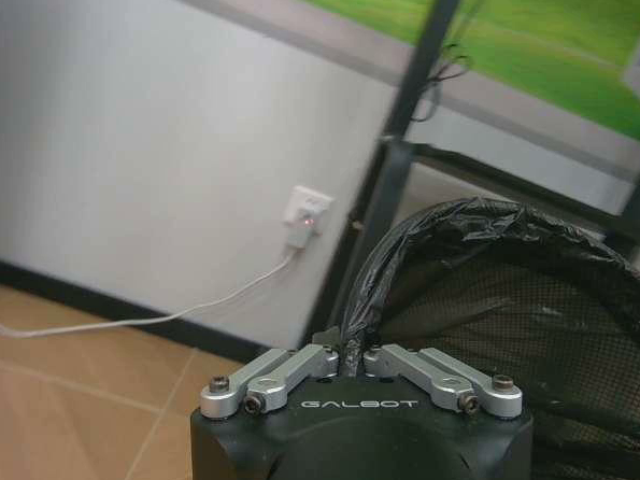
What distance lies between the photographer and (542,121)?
87.7 cm

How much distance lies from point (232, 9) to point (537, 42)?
608mm

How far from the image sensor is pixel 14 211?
897mm

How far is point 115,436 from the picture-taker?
65.9cm

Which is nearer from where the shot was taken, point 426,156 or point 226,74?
point 426,156

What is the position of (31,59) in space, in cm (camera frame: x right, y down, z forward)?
(-56.5, -35.4, 83.0)

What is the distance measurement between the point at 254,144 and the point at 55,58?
418 millimetres

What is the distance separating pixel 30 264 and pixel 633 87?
1.34 metres

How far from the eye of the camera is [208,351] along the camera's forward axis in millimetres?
969

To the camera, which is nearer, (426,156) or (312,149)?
(426,156)

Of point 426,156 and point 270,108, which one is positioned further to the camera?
point 270,108

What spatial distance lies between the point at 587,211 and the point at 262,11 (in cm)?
67.7

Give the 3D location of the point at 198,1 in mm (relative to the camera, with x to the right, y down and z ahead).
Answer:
(-234, -459, 813)

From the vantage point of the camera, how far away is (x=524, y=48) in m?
0.84

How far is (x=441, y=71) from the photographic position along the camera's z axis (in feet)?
2.79

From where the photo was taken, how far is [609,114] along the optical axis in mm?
877

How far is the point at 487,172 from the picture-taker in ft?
1.98
